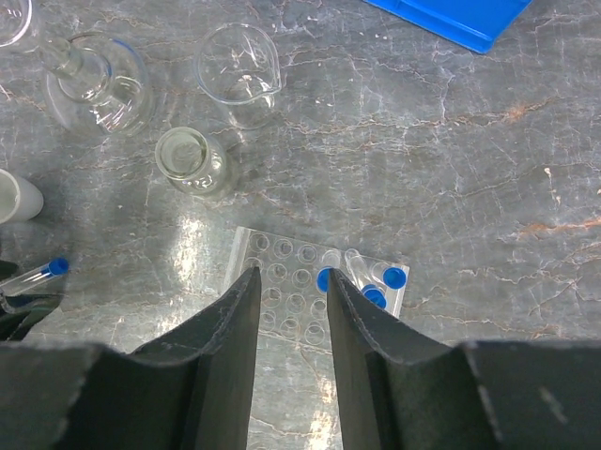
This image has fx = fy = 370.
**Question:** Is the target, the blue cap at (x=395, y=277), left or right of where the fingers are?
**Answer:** Right.

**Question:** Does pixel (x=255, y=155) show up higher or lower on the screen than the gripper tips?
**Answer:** Higher.

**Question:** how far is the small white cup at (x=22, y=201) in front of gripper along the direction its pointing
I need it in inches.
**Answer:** Roughly 5 inches.

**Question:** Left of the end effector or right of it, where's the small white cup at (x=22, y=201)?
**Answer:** Left.

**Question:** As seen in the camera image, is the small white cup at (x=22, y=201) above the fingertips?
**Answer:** Yes.

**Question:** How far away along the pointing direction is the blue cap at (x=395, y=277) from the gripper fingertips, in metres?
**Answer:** Roughly 0.04 metres.

